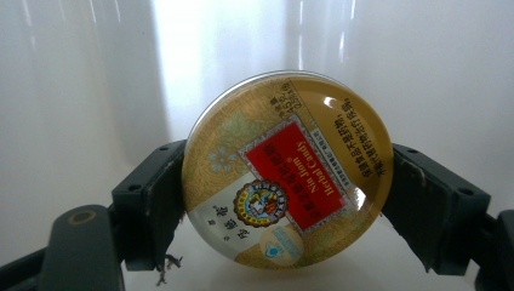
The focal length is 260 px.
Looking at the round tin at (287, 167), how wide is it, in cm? ~6.7 cm
